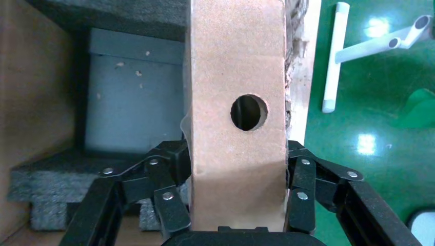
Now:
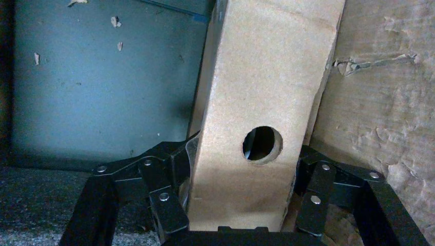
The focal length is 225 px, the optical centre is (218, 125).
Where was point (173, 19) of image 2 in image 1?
[169, 68]
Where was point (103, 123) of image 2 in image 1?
[133, 129]
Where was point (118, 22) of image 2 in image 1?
[140, 73]
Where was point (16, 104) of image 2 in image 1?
[88, 122]
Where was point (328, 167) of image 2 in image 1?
on the gripper
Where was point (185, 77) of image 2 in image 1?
[178, 99]
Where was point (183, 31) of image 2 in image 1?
[175, 74]
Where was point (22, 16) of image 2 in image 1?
[92, 76]
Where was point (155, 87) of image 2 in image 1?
[161, 106]
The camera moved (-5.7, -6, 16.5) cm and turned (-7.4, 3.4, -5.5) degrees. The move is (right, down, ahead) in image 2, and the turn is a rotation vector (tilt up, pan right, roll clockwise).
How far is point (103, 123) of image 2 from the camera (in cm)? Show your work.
Match in image 1: (133, 129)
Lens distortion: small
With the camera's turn undone = (133, 129) rotated by (7.4, -3.4, 5.5) degrees = (118, 90)
Parallax in y = 90 - 123 = -33 px
Pixels from centre = 90 - 125 = -35 px
Depth = (focal length * move down - pixels from centre * move ahead) / parallax = (225 * (-6) - (-35) * 16.5) / (-33) = (-1350 - (-577.5)) / (-33) = -772.5 / (-33) = 23.4 cm
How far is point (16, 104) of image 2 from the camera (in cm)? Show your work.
Match in image 1: (88, 122)
Lens distortion: small
With the camera's turn undone = (88, 122) rotated by (7.4, -3.4, 5.5) degrees = (70, 78)
Parallax in x = 70 - 16 = 54 px
Pixels from centre = 70 - 218 = -148 px
Depth = (focal length * move right - pixels from centre * move ahead) / parallax = (225 * (-5.7) - (-148) * 16.5) / 54 = (-1282.5 - (-2442)) / 54 = 1159.5 / 54 = 21.5 cm
